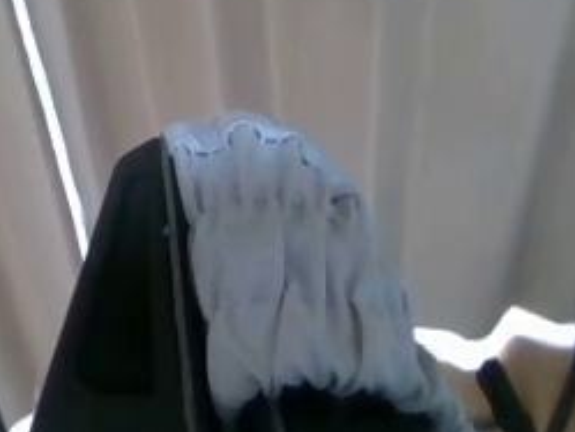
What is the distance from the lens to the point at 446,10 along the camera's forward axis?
909 mm

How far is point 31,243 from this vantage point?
95.9 centimetres

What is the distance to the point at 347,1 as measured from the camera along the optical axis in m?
0.849

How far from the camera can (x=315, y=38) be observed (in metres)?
0.878

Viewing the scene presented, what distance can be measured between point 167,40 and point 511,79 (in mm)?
433

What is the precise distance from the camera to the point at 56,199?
2.974 ft

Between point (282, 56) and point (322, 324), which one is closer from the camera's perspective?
point (322, 324)

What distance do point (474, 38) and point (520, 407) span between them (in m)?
0.615

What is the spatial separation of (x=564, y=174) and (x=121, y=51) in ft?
2.119

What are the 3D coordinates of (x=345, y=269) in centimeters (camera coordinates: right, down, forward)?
(0.6, 0.6, 8.7)

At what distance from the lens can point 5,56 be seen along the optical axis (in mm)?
758

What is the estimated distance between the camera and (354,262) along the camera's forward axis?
0.089 meters

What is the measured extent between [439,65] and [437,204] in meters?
0.233

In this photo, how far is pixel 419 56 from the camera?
0.942 meters

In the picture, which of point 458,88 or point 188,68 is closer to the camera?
point 188,68

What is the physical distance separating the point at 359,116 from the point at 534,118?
0.238 meters

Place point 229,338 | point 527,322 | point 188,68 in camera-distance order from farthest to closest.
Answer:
point 527,322 > point 188,68 > point 229,338

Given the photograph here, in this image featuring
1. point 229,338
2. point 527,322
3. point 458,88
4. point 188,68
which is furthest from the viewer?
point 527,322

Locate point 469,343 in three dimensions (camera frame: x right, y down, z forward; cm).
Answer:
(29.1, 20.8, 134.2)

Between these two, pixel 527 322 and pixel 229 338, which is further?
pixel 527 322

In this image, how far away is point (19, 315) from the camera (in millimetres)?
1075

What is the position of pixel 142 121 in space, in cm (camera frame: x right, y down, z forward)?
(-17.7, -11.6, 89.6)

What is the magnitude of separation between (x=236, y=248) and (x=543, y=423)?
1.290 m
